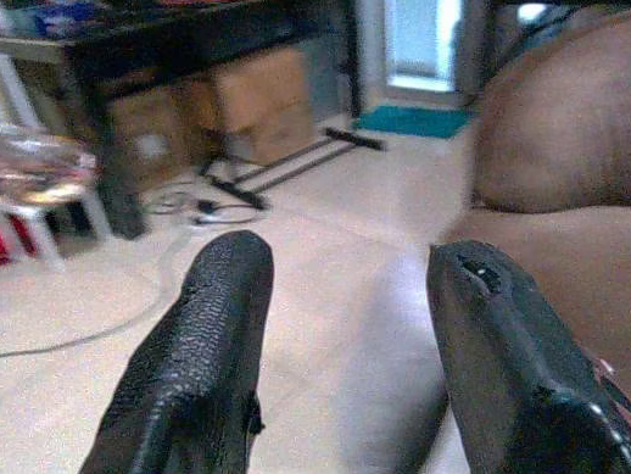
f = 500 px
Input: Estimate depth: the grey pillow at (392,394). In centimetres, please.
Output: That's 79 centimetres.
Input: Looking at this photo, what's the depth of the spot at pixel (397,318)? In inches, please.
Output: The depth is 31 inches.
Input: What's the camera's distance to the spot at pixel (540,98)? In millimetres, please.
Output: About 882 millimetres from the camera.
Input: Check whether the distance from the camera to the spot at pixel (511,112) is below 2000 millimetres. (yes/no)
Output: yes
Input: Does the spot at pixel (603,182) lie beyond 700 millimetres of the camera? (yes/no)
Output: yes
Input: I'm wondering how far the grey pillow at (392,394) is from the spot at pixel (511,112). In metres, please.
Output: Just about 0.54 metres.
